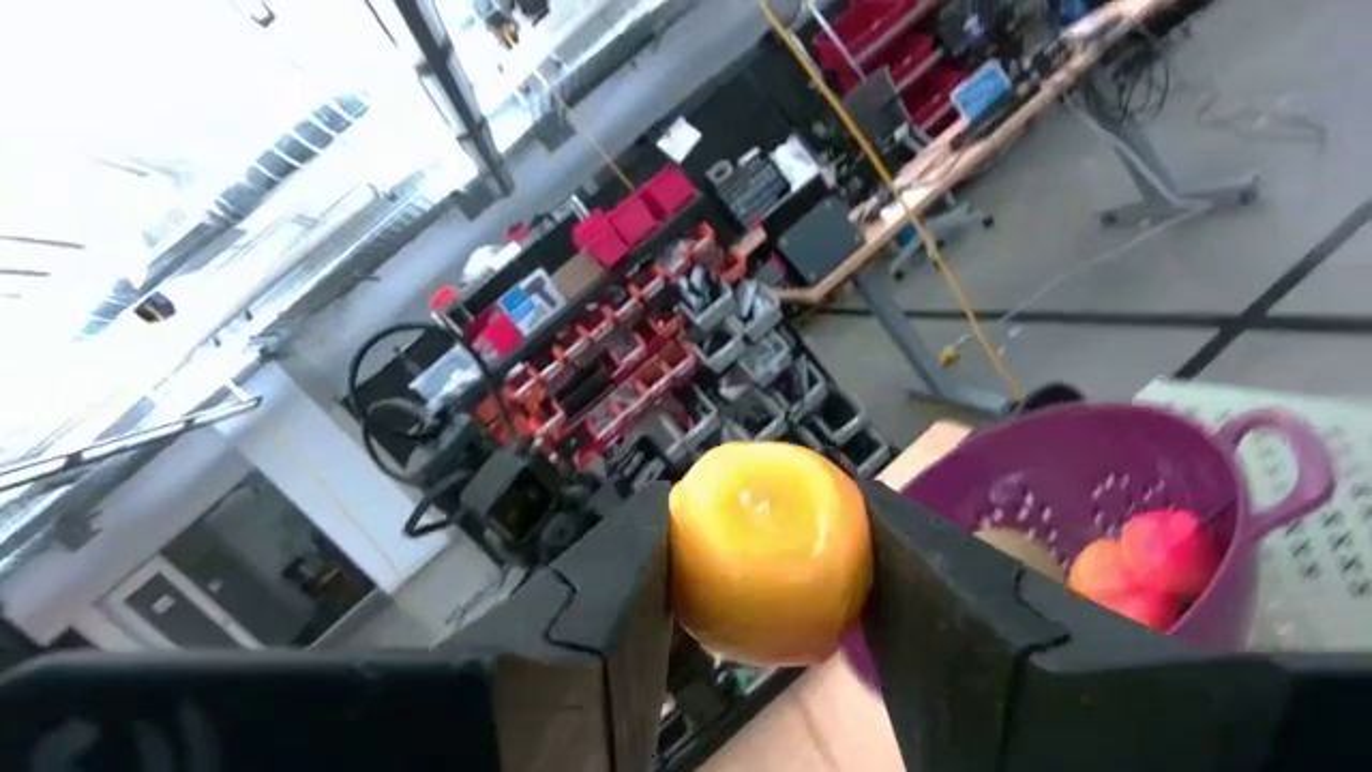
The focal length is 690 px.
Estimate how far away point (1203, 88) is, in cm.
354.8
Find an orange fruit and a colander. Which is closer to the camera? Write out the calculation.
Orange fruit: at (768, 511), depth ≈ 8.8 cm
Colander: at (1051, 474), depth ≈ 30.2 cm
Comparison: 8.8 < 30.2
Closer: orange fruit
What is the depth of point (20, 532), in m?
4.500
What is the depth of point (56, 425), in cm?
398.8
